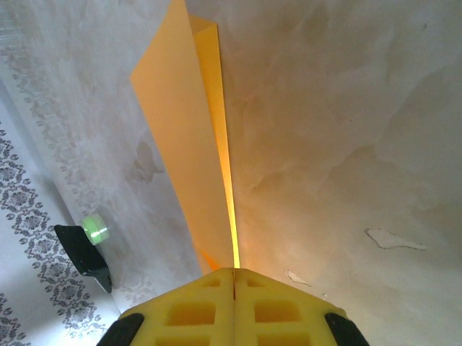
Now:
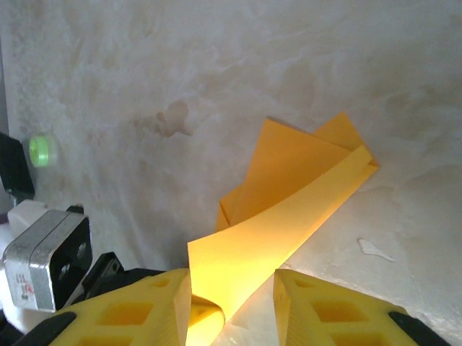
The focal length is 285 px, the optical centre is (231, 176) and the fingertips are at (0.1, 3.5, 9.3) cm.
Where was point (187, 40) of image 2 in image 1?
[116, 79]
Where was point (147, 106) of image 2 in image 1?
[125, 159]
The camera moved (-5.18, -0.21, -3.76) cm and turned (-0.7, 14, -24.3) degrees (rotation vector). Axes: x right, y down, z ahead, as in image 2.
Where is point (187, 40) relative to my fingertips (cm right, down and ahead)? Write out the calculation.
Match in image 1: (116, 79)
Lens distortion: small
With the camera's turn undone = (116, 79) rotated by (0.7, -14, 24.3) degrees = (87, 4)
Parallax in x = 87 − 187 = -100 px
Pixels from centre = 87 − 231 = -144 px
Depth = (focal length × move right − pixels from centre × move ahead) / parallax = (285 × (-5.18) − (-144) × (-3.76)) / (-100) = (-1476.3 − 541.44) / (-100) = -2017.74 / (-100) = 20.2 cm
Right of the camera = (x − centre x) × depth / focal length = (187 − 231) × 20.2 / 285 = -3.1 cm
Down from the camera = (y − centre y) × depth / focal length = (40 − 176) × 20.2 / 285 = -9.6 cm
Offset = (right, down, depth) − fingertips = (-3.1, -9.6, 20.2) − (0.1, 3.5, 9.3) = (-3.2, -13.1, 10.9) cm
Is that point where the fingertips would close? no
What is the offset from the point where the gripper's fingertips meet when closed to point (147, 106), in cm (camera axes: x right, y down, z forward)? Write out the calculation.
Match in image 1: (125, 159)
Lens distortion: small
With the camera's turn undone = (125, 159) rotated by (0.7, -14, 24.3) degrees = (58, 90)
Parallax in x = 58 − 147 = -89 px
Pixels from centre = 58 − 231 = -173 px
Depth = (focal length × move right − pixels from centre × move ahead) / parallax = (285 × (-5.18) − (-173) × (-3.76)) / (-89) = (-1476.3 − 650.48) / (-89) = -2126.78 / (-89) = 23.9 cm
Right of the camera = (x − centre x) × depth / focal length = (147 − 231) × 23.9 / 285 = -7.0 cm
Down from the camera = (y − centre y) × depth / focal length = (106 − 176) × 23.9 / 285 = -5.9 cm
Offset = (right, down, depth) − fingertips = (-7.0, -5.9, 23.9) − (0.1, 3.5, 9.3) = (-7.1, -9.4, 14.6) cm
Is that point where the fingertips would close? no
